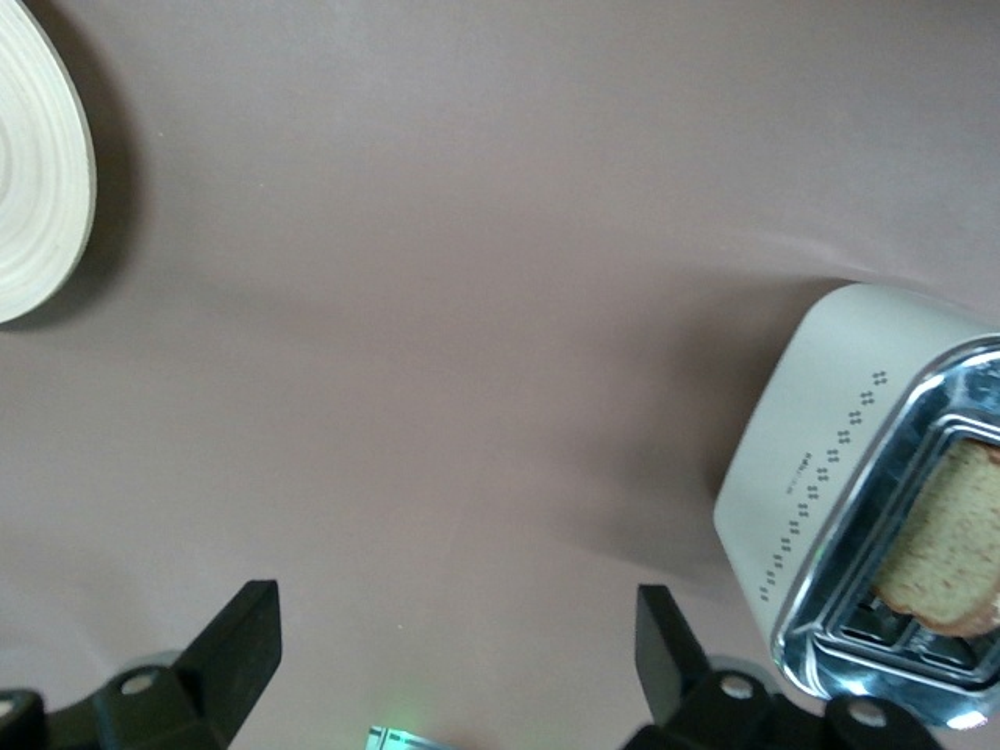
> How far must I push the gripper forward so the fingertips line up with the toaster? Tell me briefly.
The toaster is 18.3 centimetres ahead.
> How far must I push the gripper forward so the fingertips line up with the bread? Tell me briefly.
The bread is 15.8 centimetres ahead.
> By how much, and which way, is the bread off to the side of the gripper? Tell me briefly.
25.3 centimetres right, more or less.
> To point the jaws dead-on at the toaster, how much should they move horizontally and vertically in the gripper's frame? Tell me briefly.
I'd say 23.2 centimetres right and 4.0 centimetres up.
